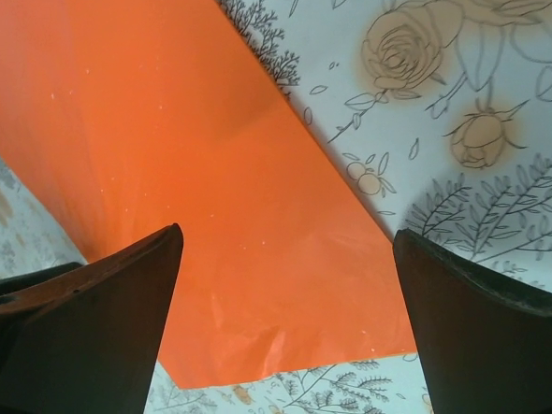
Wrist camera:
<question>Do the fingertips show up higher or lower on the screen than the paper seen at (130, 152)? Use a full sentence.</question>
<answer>The fingertips are lower in the shot.</answer>
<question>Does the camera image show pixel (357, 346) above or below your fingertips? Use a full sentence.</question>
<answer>Pixel (357, 346) appears below the fingertips in the camera image.</answer>
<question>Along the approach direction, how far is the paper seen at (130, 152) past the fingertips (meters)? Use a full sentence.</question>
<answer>The paper seen at (130, 152) lies ahead of the gripper tips, along the gripper axis, by 0.085 m.</answer>
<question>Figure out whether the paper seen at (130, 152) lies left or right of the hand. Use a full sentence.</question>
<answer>The lateral correction needed for the paper seen at (130, 152) is to the left.</answer>
